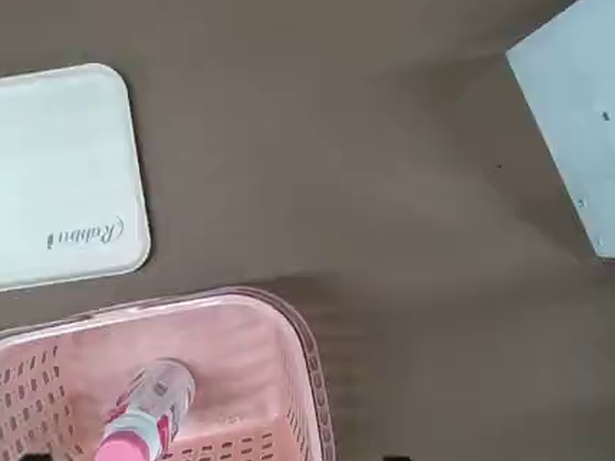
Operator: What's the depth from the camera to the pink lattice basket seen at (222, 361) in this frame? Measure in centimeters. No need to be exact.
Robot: 59
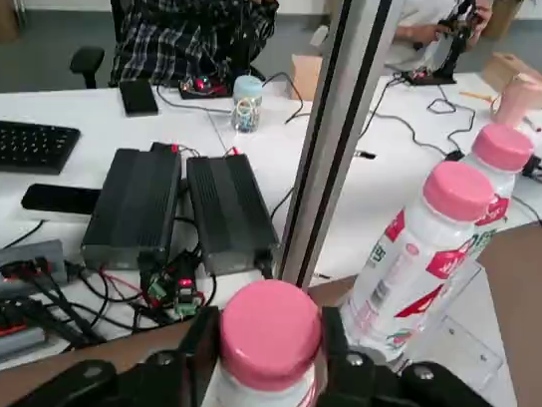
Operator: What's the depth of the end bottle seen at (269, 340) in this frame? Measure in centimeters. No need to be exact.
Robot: 14
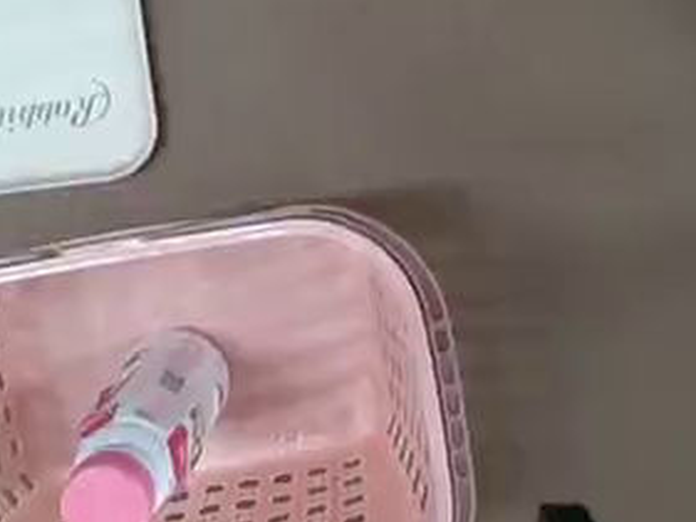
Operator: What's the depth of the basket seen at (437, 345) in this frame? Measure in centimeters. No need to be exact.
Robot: 44
